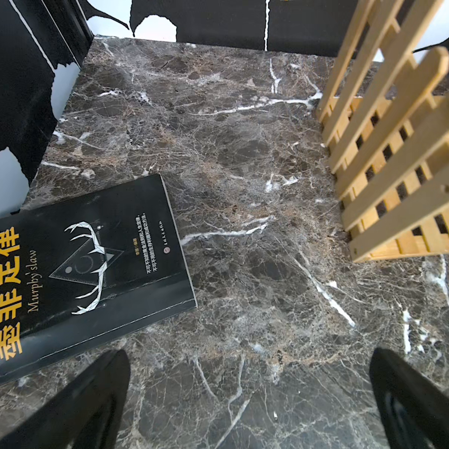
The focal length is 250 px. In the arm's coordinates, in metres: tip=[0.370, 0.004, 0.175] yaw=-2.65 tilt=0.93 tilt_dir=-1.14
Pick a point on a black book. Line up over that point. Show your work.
Black book: pixel (71, 273)
Where the gripper would land: (236, 354)
Error right in the image ~ -0.162 m
Error up in the image ~ 0.066 m
Image right, in the arm's axes = (cos(yaw), sin(yaw)) = (cos(-2.65), sin(-2.65)) = (-0.882, -0.472)
Image up, in the arm's axes = (-sin(yaw), cos(yaw)) = (0.472, -0.882)
Move = error right * image right + error up * image up = -0.162 * (-0.882, -0.472) + 0.066 * (0.472, -0.882) = (0.174, 0.018) m
Target = tip + move = (0.370, 0.004) + (0.174, 0.018) = (0.544, 0.022) m
Distance to move = sqrt(0.174**2 + 0.018**2) = 0.175 m
Lined up before moving (within 0.02 m)? 0.175 >= 0.02, so no
